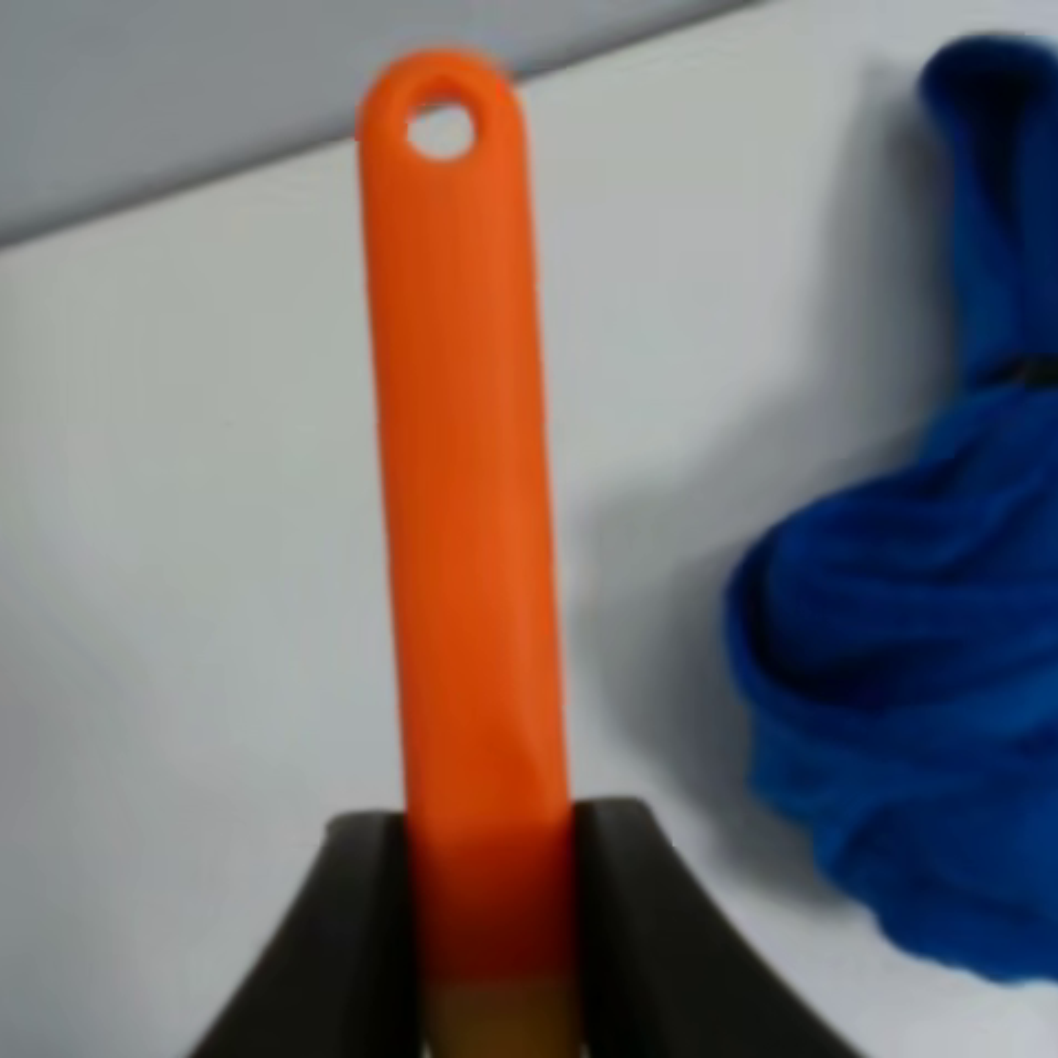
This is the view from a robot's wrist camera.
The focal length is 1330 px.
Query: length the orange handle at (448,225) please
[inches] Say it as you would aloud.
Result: three inches
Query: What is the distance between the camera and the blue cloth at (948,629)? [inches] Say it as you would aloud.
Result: seven inches
